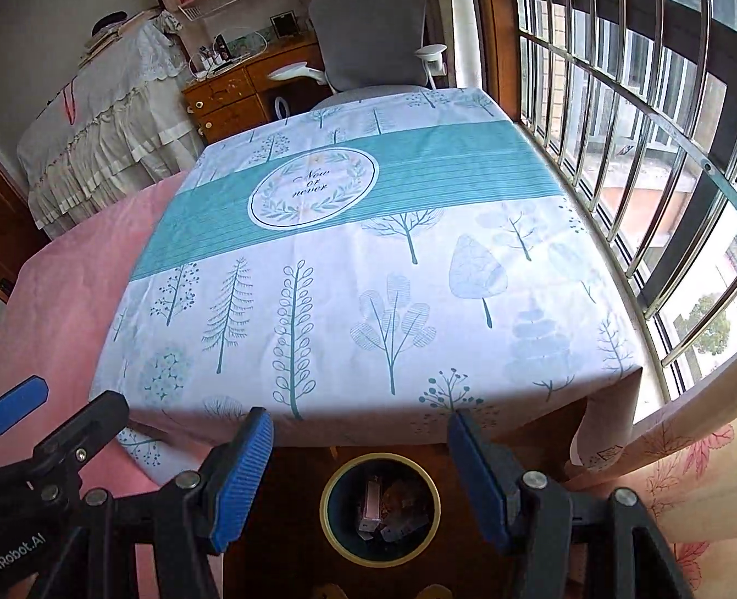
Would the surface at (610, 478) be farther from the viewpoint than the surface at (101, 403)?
yes

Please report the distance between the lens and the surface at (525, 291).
Roughly 294 mm from the viewpoint.

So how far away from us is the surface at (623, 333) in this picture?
Approximately 245 mm.

